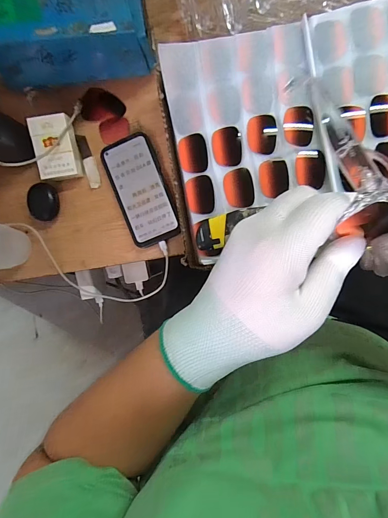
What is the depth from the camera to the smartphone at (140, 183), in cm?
46.6
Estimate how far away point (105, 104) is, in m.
0.47
